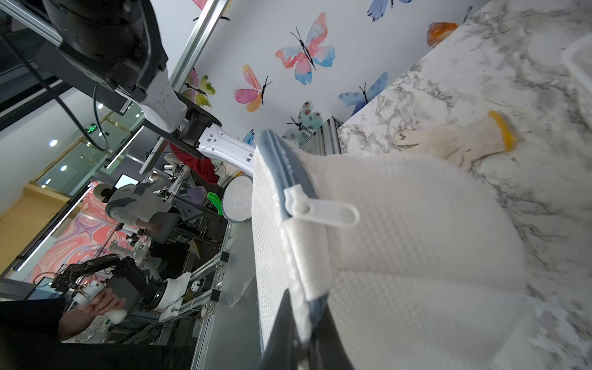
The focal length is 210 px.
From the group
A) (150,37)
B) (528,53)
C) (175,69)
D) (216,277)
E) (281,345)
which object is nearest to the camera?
(281,345)

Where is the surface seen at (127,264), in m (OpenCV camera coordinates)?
(-0.642, 0.285, 0.779)

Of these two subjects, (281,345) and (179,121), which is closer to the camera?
(281,345)

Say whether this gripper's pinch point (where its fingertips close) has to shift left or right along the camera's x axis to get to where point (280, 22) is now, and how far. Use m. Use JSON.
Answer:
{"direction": "left", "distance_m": 0.041}

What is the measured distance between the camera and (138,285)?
0.768 metres

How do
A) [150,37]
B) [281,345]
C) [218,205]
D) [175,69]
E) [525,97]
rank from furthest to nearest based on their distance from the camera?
1. [218,205]
2. [175,69]
3. [525,97]
4. [150,37]
5. [281,345]

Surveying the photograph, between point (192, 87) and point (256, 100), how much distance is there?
0.176 meters

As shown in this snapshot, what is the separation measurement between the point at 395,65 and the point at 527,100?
33.4 centimetres

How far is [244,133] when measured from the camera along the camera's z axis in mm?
675

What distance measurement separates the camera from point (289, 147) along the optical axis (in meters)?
0.107

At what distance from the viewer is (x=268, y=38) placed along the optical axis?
0.510m

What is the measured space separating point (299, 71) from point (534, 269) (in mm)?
560

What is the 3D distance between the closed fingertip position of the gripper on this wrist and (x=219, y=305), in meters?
0.651

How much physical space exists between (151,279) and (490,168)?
1069 millimetres

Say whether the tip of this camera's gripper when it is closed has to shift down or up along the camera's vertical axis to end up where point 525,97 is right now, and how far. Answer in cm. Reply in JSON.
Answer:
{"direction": "up", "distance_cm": 16.1}

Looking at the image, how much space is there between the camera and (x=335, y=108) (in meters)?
0.634

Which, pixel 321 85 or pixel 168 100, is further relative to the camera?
pixel 321 85

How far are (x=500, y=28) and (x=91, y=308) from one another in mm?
1212

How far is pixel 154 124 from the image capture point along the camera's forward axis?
377 mm

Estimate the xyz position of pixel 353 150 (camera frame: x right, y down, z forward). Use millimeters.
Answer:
(135, -74, 500)

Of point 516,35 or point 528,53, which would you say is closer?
point 528,53

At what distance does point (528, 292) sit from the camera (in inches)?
8.02

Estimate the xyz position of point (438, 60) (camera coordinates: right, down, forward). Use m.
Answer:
(0.292, -0.237, 0.427)

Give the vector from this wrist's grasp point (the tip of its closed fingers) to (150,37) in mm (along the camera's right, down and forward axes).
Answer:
(-151, -190, 115)

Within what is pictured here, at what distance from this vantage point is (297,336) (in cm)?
6.6

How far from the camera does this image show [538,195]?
0.229 m

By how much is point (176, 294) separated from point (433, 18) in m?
1.147
